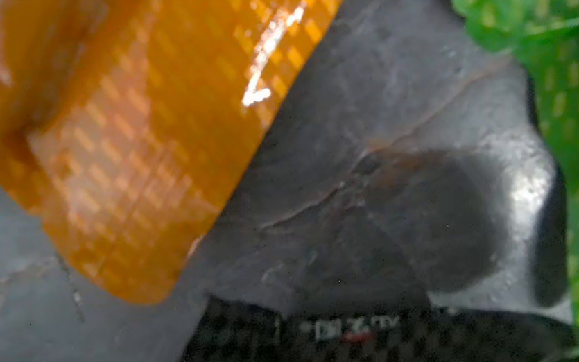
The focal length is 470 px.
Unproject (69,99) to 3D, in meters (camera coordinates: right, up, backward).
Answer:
(-0.030, 0.011, -0.070)

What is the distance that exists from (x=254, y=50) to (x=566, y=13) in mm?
43

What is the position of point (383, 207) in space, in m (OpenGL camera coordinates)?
(0.018, -0.004, -0.083)

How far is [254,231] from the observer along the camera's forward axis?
0.290 ft

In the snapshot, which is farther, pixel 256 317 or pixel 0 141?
pixel 256 317

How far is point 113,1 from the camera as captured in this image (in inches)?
2.55

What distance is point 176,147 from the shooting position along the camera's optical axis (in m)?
0.069

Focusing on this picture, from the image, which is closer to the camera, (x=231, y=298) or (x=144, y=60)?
(x=144, y=60)

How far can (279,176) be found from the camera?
0.084 m

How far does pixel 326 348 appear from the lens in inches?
3.39

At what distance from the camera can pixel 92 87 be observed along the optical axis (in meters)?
0.068

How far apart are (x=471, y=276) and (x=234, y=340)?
1.78 inches

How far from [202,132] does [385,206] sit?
1.37 inches

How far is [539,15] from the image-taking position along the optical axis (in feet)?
0.191

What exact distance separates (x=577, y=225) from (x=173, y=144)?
66 millimetres

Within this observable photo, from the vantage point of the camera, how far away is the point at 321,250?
8.8cm

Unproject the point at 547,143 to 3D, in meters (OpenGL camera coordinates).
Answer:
(0.045, 0.006, -0.074)

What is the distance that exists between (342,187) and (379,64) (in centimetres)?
2.2

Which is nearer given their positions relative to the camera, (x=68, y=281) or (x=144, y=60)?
(x=144, y=60)

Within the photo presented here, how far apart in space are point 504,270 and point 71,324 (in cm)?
8.5

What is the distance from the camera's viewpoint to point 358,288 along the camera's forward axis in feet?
0.296
